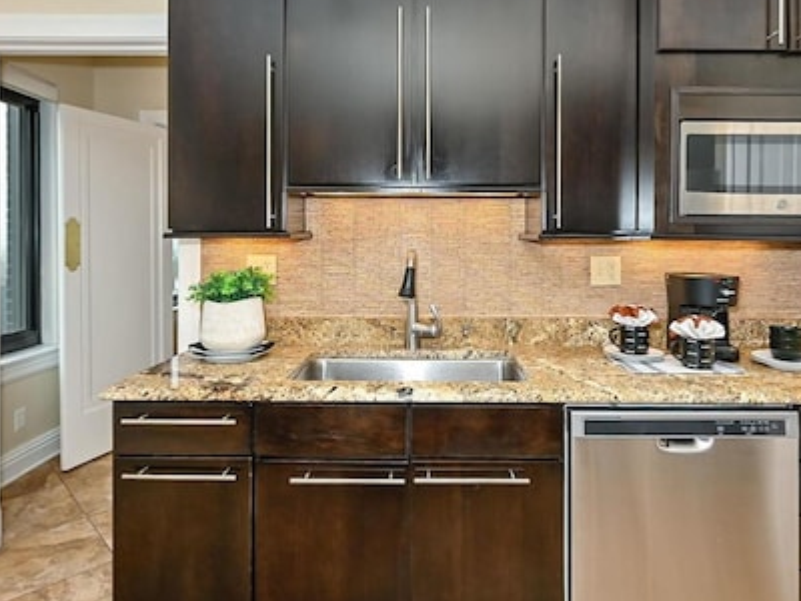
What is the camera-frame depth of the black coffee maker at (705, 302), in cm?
229.3
